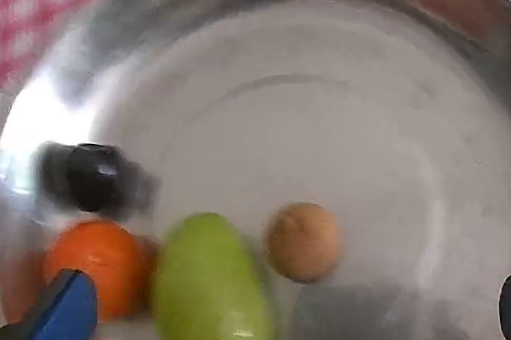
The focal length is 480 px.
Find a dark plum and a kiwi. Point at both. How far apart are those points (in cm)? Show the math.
Dark plum: pixel (94, 177), depth ≈ 16.9 cm
Kiwi: pixel (304, 242), depth ≈ 15.0 cm
Offset in the image plane ≈ 8.1 cm
Depth offset = 16.9 - 15.0 = 1.9 cm
Total distance = sqrt(offset in the image plane^2 + depth offset^2) = sqrt(8.1^2 + 1.9^2) = 8.3 cm
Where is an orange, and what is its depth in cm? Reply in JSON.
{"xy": [102, 264], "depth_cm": 14.7}
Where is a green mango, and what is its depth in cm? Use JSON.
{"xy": [212, 298], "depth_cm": 13.5}
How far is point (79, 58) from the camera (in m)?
0.19
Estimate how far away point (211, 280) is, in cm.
13.7
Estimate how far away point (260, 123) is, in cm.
19.1
